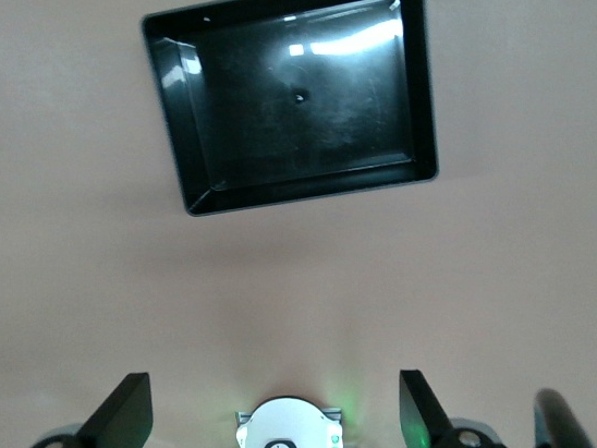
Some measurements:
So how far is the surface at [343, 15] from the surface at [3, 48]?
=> Straight line: 478 millimeters.
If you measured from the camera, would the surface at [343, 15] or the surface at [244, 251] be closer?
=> That would be the surface at [343, 15].
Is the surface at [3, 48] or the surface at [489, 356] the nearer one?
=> The surface at [3, 48] is closest.
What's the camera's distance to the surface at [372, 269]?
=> About 660 millimeters.
